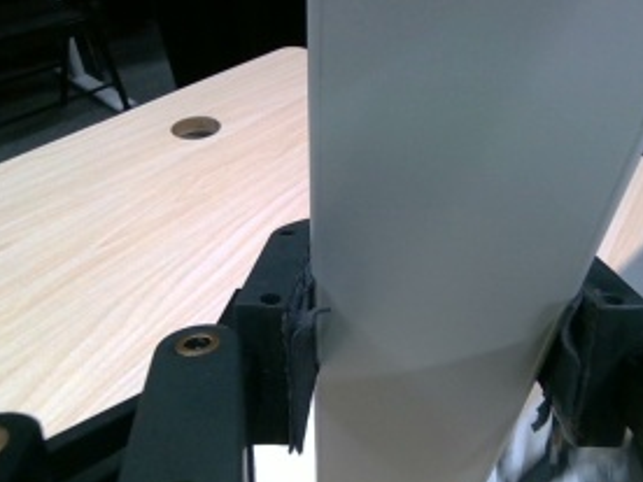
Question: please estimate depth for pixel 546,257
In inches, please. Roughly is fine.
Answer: 3

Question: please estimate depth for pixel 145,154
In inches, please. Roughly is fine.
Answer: 20

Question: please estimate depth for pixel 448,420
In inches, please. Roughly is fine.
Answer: 4

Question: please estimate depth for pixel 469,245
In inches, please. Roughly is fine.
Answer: 3

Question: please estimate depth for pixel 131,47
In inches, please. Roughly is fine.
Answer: 88

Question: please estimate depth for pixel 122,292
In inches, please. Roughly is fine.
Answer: 14

